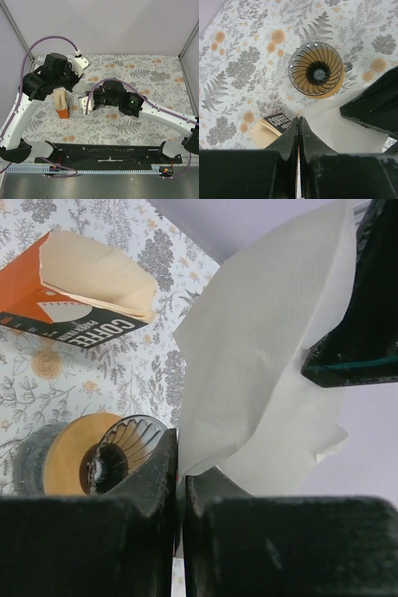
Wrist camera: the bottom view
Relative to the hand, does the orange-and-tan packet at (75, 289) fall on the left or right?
Left.
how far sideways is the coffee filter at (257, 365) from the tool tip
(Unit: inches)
1.0 in to the right to line up with the coffee filter at (257, 365).
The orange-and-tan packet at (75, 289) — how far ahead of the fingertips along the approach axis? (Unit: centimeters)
20.1 cm from the fingertips.
